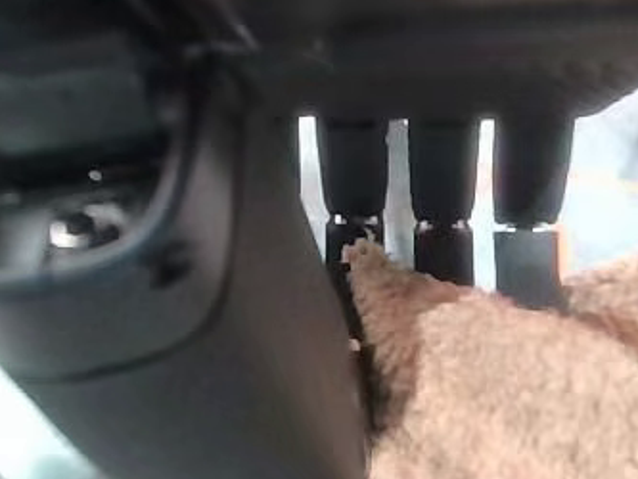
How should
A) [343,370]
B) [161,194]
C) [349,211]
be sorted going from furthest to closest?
[349,211]
[343,370]
[161,194]

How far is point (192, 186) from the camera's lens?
0.170 feet

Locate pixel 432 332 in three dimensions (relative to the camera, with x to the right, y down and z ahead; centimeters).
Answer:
(1.8, 1.5, 8.9)

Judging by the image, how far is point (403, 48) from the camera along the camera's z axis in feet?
0.186

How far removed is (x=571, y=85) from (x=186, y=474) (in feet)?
0.208

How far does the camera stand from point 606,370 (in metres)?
0.087

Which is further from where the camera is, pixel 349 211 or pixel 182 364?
pixel 349 211

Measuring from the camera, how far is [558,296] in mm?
101

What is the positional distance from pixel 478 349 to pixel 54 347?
2.33 inches

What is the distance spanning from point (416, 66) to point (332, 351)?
39 mm

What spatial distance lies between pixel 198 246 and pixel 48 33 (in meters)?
0.021

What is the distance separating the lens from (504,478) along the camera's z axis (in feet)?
0.280

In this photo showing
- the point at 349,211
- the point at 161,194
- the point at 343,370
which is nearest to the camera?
the point at 161,194

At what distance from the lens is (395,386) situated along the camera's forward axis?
89 mm

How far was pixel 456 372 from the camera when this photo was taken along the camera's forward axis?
0.086 metres

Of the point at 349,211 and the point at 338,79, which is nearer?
the point at 338,79

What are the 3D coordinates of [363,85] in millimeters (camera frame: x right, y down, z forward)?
(5, -17, 63)

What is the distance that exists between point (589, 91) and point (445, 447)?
0.183 ft

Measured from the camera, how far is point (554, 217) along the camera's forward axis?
0.405 feet

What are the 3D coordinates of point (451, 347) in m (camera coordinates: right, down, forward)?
(0.021, 0.017, 0.088)

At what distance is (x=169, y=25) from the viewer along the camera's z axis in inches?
2.18
